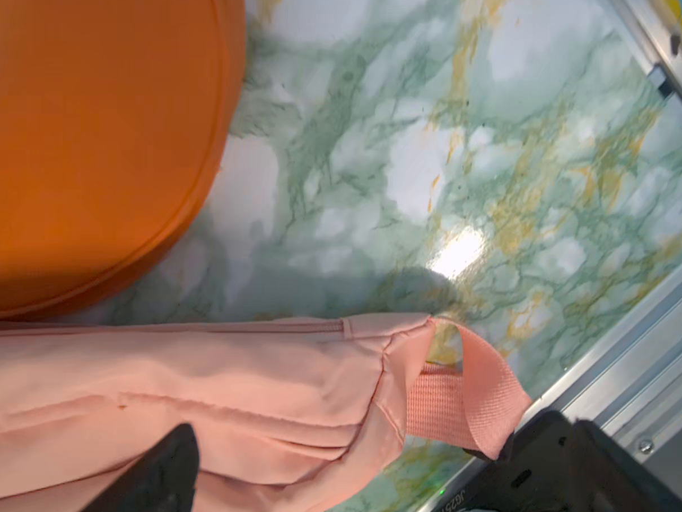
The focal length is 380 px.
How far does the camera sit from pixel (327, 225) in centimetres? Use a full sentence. Measured from the camera, pixel (327, 225) is 20.8 cm away.
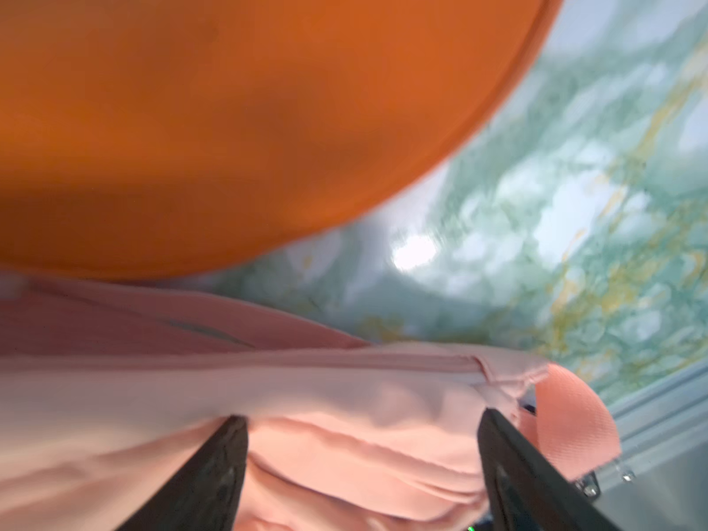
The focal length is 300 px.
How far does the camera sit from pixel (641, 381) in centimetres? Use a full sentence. Measured from the camera, pixel (641, 381) is 21.6 cm away.
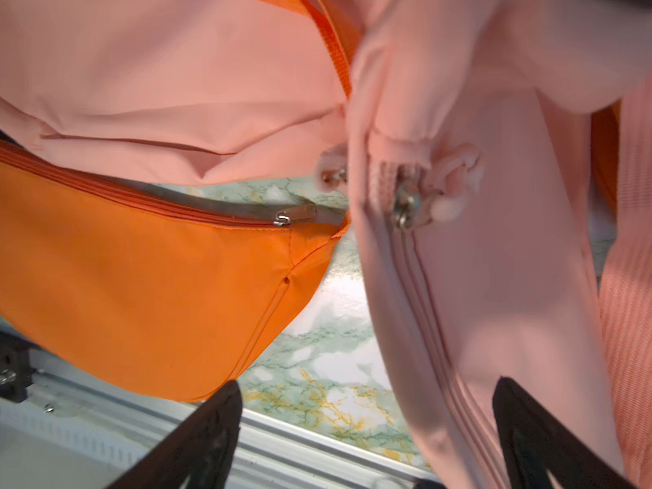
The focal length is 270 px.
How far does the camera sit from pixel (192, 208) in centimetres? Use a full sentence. Measured from the camera, pixel (192, 208) is 20.6 cm away.
